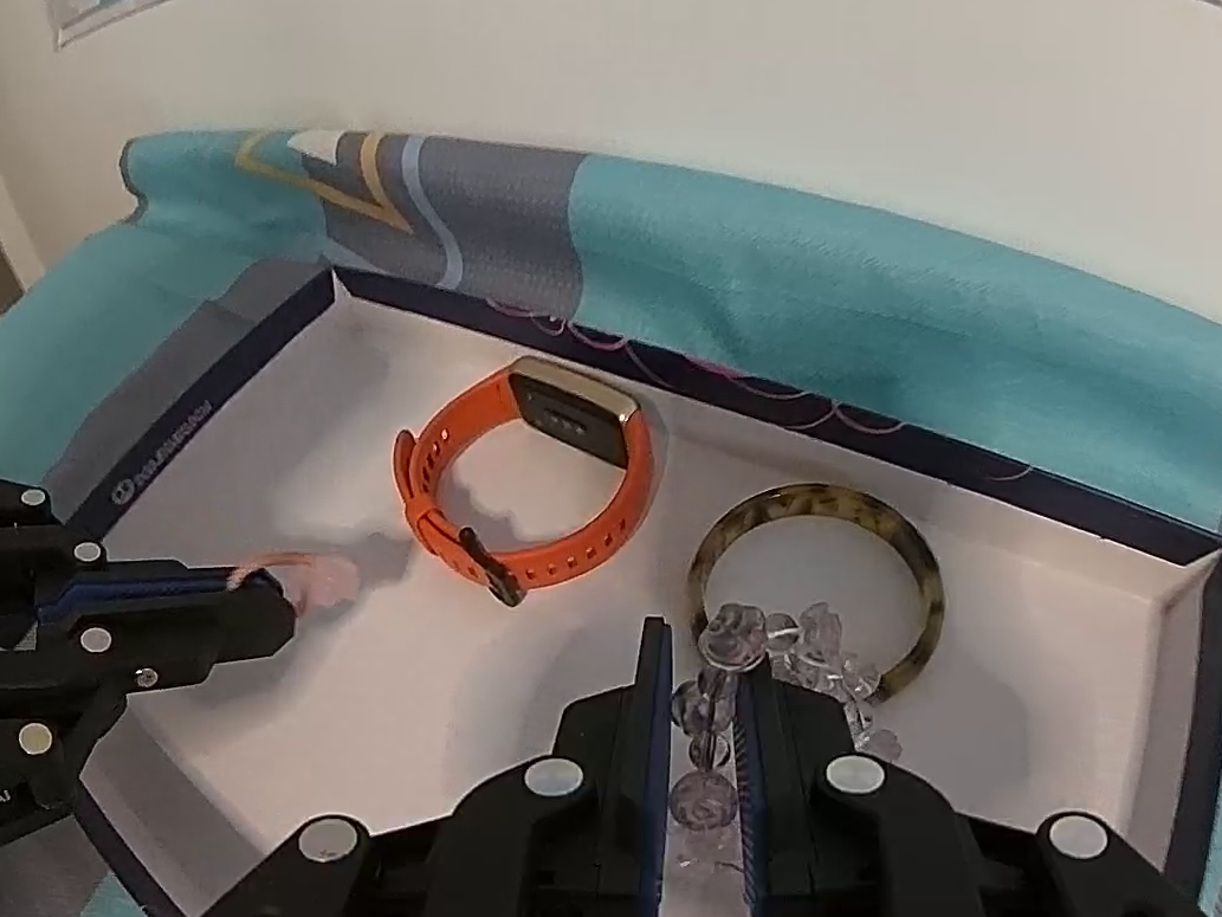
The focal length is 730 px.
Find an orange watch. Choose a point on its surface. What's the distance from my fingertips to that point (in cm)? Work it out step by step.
Where the fingertips would meet: pixel (701, 658), depth ≈ 12.9 cm
Orange watch: pixel (587, 414), depth ≈ 19.1 cm
Ahead = object depth - fingertip depth = 19.1 - 12.9 = 6.2 cm
Right of the fingertips ≈ -3.0 cm
Down from the fingertips ≈ -4.8 cm
Total distance = √(ahead² + right² + down²) = √(6.2² + (-3.0)² + (-4.8)²) = 8.4 cm
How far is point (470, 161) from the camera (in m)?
0.263
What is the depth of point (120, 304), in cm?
29.6
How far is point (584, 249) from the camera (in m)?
0.258
